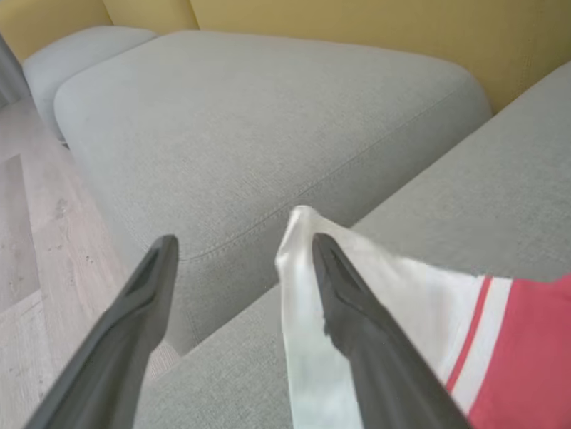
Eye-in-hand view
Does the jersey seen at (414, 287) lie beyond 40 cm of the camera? no
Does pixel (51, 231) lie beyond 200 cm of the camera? no
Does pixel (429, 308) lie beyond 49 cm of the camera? no
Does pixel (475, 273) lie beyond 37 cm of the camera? no
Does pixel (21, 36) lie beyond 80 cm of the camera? yes
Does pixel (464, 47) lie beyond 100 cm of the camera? no
